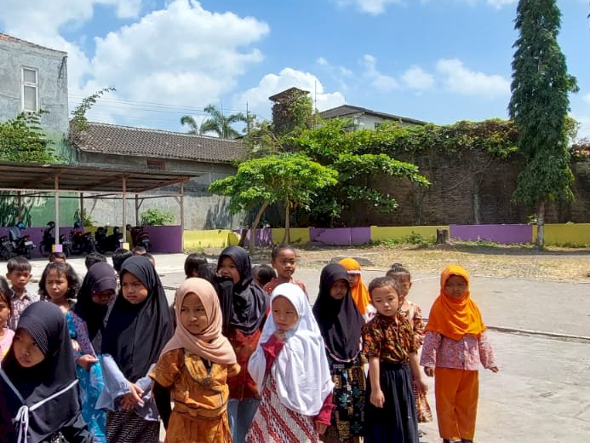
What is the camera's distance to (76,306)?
9.90 feet

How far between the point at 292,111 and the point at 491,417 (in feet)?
84.0

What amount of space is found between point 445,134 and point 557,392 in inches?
907

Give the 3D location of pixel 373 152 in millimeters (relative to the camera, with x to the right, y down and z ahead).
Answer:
(3174, -3117, 28450)

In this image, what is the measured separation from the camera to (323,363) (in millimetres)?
3021

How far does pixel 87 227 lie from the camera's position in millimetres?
20394

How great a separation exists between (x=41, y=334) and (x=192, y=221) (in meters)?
24.3

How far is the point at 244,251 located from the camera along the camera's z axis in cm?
397

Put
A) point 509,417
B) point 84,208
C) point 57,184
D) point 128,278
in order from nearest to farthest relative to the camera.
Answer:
point 128,278, point 509,417, point 57,184, point 84,208

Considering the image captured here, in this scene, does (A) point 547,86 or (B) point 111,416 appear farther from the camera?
(A) point 547,86

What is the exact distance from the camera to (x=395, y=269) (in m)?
4.51

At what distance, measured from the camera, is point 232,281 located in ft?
12.2

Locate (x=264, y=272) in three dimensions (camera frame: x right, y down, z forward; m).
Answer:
(-0.27, 0.39, 4.64)

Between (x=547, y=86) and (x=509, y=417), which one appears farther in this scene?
(x=547, y=86)

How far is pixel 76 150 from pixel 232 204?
265 inches

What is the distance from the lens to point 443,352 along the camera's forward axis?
4.21m

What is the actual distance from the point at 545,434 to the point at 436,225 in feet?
77.8

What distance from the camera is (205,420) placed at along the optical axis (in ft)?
8.57

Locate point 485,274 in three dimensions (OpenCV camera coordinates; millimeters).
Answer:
(4371, 1313, 16046)

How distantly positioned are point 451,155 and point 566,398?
23.0m

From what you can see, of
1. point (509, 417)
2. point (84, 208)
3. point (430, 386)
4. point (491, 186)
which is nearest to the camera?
point (509, 417)

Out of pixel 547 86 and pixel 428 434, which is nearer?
pixel 428 434

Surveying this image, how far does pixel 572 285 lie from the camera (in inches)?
543
